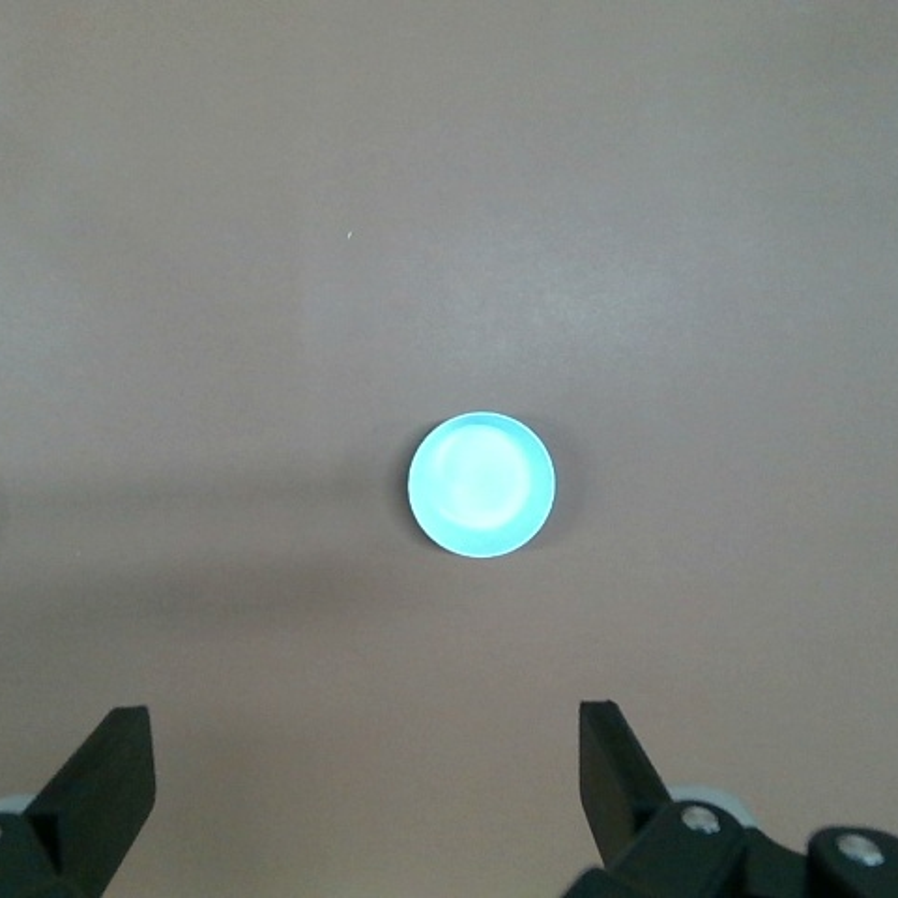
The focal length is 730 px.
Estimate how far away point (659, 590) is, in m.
0.644
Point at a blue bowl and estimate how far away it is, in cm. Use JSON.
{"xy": [481, 472], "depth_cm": 62.7}
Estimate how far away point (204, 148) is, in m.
0.609
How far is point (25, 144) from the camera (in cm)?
61.2
